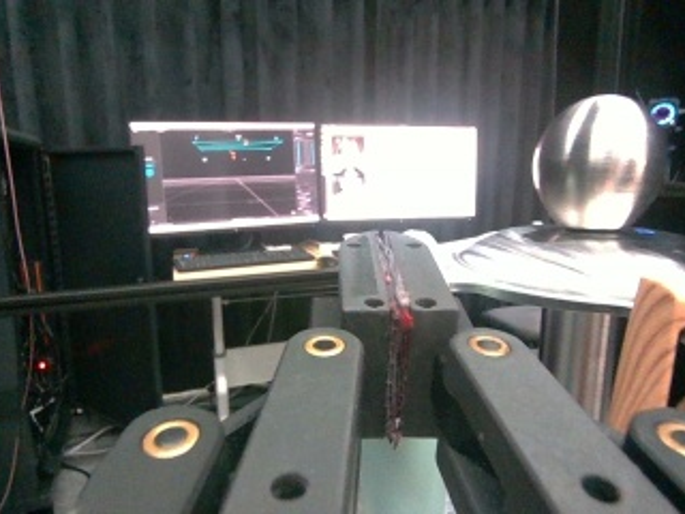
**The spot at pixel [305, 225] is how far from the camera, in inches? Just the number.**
65.0

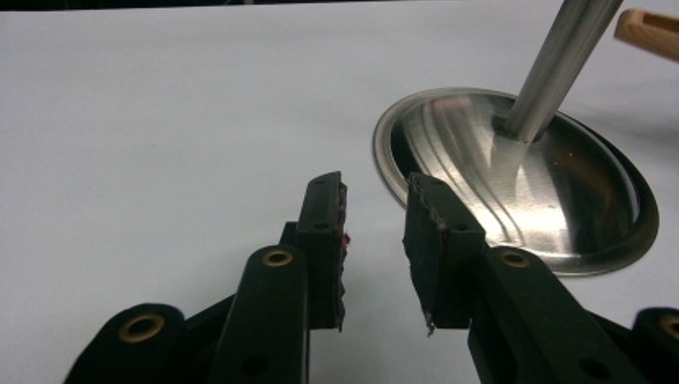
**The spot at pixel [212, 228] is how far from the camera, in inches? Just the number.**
5.8

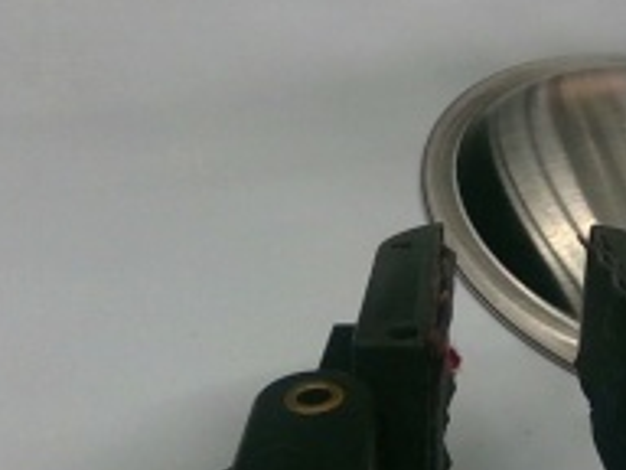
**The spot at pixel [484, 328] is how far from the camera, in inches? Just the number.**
6.0

